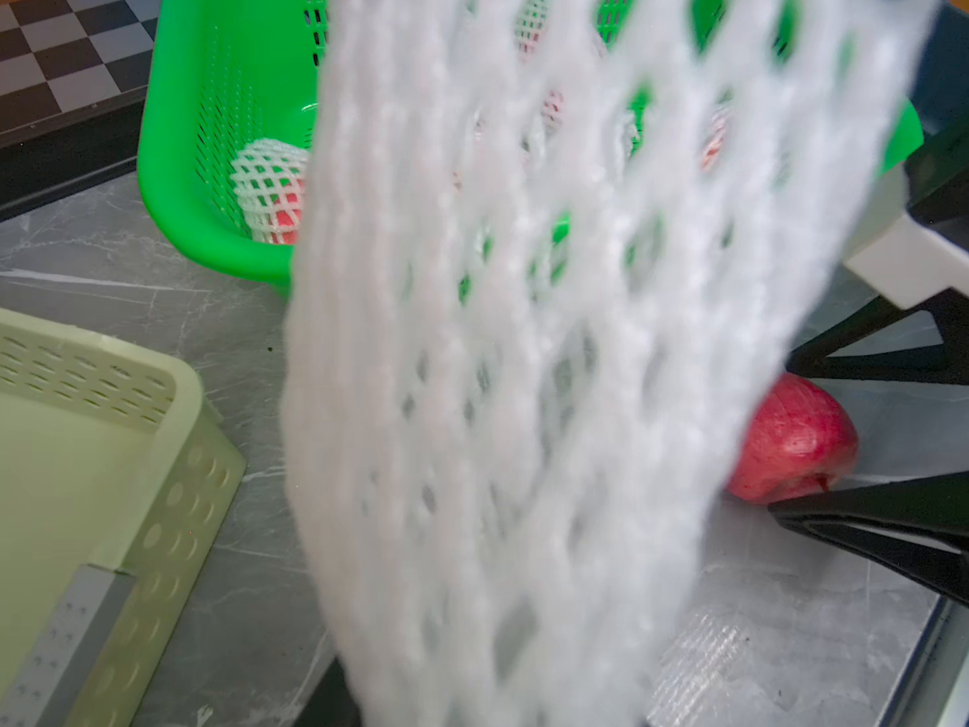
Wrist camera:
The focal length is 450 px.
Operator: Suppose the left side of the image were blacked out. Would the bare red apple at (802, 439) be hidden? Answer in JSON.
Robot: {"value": "no"}
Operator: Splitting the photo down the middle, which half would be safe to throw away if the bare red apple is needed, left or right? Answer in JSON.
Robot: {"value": "left"}
